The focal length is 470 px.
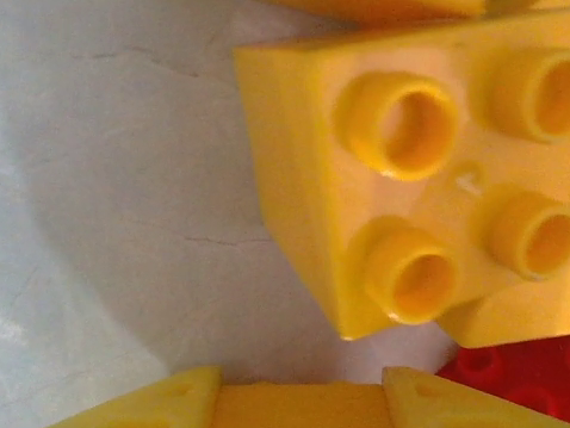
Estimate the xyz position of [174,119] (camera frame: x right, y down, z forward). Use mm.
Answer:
(-18, -15, 76)

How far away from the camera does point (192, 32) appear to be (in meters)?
0.07

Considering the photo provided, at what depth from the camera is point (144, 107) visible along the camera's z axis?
7.4 centimetres

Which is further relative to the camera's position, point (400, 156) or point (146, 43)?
point (146, 43)

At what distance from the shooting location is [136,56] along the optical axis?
0.07 meters

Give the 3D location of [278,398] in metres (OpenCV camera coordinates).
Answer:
(-0.001, 0.031, 0.079)

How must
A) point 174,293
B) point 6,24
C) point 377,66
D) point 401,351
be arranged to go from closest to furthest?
point 377,66, point 6,24, point 174,293, point 401,351

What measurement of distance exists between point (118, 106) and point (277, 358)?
5.7 centimetres

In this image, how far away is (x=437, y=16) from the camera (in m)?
0.05

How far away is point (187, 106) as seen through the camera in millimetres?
76

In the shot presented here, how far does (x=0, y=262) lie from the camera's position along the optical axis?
7.5cm

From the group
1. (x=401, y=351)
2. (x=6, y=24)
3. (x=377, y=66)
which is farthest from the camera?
(x=401, y=351)

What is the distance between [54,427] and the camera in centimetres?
6.8

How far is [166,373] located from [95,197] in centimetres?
3.7

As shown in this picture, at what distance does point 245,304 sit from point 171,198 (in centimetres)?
2.6

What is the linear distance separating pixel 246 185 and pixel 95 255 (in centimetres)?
2.8

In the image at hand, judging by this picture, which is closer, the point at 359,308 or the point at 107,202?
the point at 359,308

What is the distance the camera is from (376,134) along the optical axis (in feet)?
0.14

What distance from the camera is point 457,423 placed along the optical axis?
0.07 meters

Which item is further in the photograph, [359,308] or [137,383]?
[137,383]

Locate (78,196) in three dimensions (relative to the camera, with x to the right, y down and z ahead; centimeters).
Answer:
(-3.3, -0.3, 7.5)

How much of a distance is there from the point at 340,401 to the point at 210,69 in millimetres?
58
